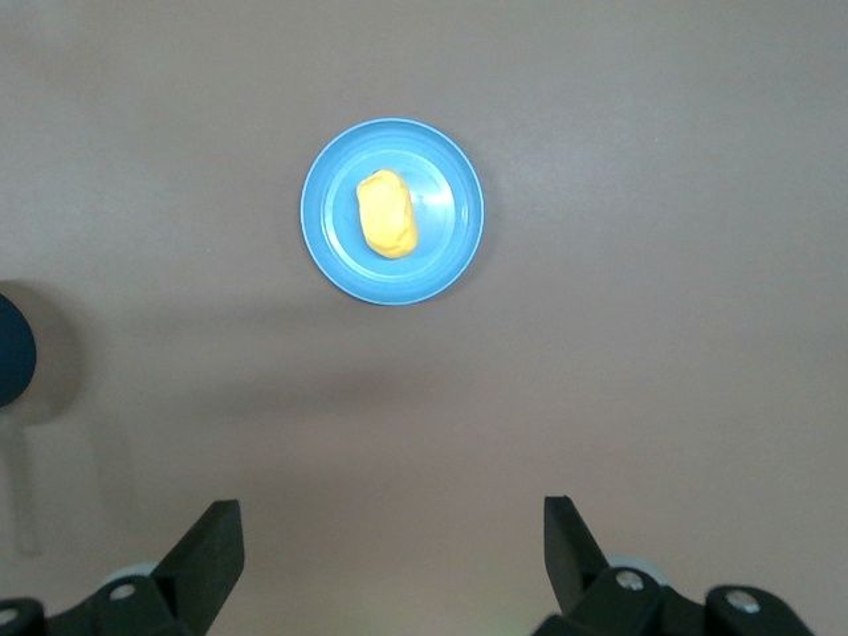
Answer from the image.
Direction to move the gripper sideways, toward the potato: left.
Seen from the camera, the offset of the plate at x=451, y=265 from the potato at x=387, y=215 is 67 mm right, 46 mm down and 46 mm forward.
